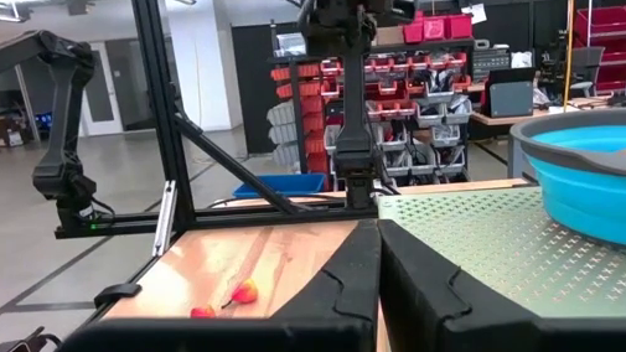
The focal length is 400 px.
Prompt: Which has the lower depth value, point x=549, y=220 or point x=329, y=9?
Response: point x=549, y=220

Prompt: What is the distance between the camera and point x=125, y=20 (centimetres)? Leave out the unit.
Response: 515.6

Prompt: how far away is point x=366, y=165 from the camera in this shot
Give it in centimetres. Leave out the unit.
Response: 76.7

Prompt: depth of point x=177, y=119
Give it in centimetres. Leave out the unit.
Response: 77.5

